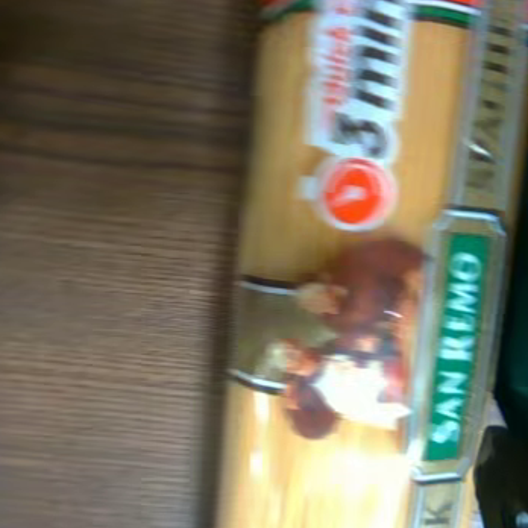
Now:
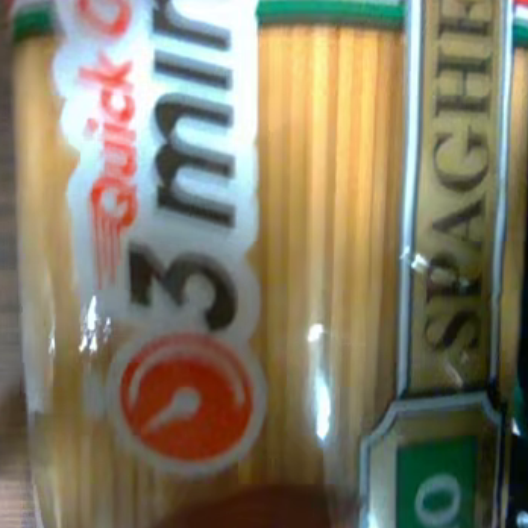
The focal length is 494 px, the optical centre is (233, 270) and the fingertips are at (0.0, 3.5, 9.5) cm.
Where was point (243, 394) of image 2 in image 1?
[383, 193]
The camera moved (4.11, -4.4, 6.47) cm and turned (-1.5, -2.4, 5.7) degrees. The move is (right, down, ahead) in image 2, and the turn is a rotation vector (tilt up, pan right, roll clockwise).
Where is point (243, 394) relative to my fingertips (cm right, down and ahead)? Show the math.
Same point in image 1: (383, 193)
Lens distortion: small
Corrected for the turn = (383, 193) rotated by (1.5, 2.4, -5.7) degrees = (397, 163)
Disparity in y = 163 − 394 = -231 px
Pixels from centre = 163 − 270 = -107 px
Depth = (focal length × move down − pixels from centre × move ahead) ÷ disparity = (494 × (-4.4) − (-107) × 6.47) ÷ (-231) = (-2173.6 − (-692.29)) ÷ (-231) = -1481.31 ÷ (-231) = 6.4 cm
Right of the camera = (x − centre x) × depth ÷ focal length = (243 − 233) × 6.4 ÷ 494 = 0.1 cm
Down from the camera = (y − centre y) × depth ÷ focal length = (394 − 270) × 6.4 ÷ 494 = 1.6 cm
Offset = (right, down, depth) − fingertips = (0.1, 1.6, 6.4) − (0.0, 3.5, 9.5) = (0.1, -1.9, -3.1) cm
Is that point where the fingertips would close? no
